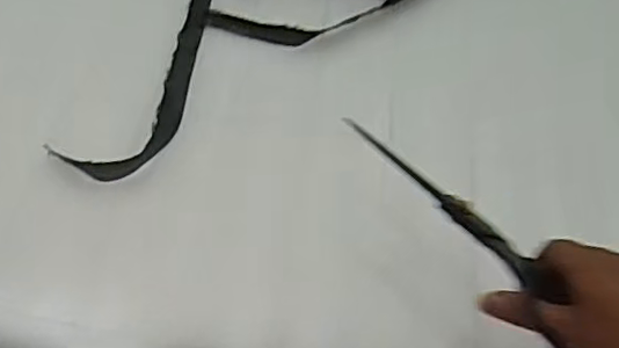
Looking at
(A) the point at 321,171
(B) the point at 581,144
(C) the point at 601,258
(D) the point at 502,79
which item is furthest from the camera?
(D) the point at 502,79

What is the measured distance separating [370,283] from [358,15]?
0.36 meters

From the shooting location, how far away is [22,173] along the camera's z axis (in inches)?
23.37

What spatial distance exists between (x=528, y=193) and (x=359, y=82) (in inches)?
7.89

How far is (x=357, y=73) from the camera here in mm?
760

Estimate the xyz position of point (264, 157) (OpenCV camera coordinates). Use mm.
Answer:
(-45, -16, 655)

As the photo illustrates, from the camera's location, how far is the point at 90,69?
2.291ft

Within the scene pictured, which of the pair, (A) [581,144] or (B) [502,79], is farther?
(B) [502,79]

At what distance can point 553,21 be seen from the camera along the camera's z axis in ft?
2.86

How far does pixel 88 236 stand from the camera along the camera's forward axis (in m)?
0.58

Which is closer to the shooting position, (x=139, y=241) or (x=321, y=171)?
(x=139, y=241)

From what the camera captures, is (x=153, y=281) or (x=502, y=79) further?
(x=502, y=79)

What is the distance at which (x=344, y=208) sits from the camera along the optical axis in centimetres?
63.0

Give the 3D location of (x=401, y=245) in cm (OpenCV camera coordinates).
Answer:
(7.6, 6.3, 61.6)

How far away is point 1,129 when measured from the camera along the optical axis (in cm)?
62.3

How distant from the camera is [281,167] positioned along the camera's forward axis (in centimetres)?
64.7

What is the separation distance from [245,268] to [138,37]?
0.32 meters

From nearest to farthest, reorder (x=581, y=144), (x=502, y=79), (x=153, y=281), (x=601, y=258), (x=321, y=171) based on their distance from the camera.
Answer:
1. (x=601, y=258)
2. (x=153, y=281)
3. (x=321, y=171)
4. (x=581, y=144)
5. (x=502, y=79)

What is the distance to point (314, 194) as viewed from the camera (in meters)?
0.63

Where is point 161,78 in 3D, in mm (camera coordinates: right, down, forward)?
(-158, -101, 713)

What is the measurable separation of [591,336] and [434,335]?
155 millimetres

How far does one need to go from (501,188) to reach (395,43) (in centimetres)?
21.4

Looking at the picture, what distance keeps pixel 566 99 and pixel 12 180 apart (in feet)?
1.84
